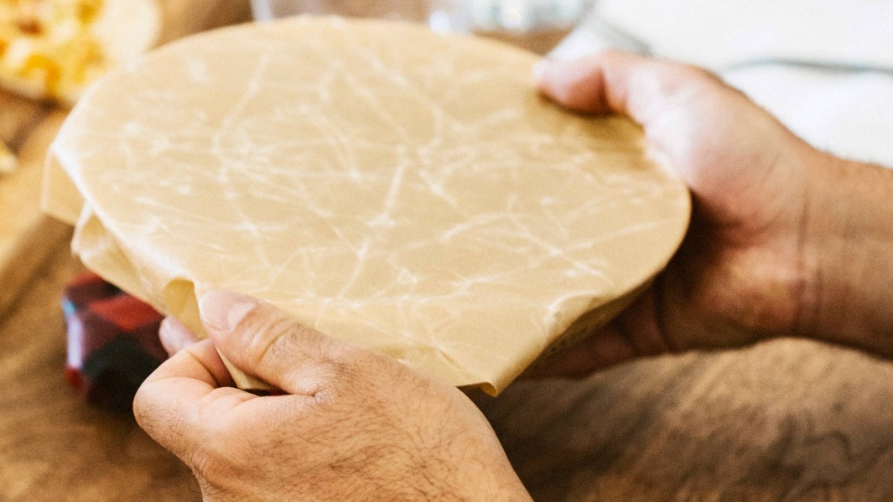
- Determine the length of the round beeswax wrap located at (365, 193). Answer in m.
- Probably 0.198 m.
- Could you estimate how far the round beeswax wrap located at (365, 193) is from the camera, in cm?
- It's about 64.3 cm away.
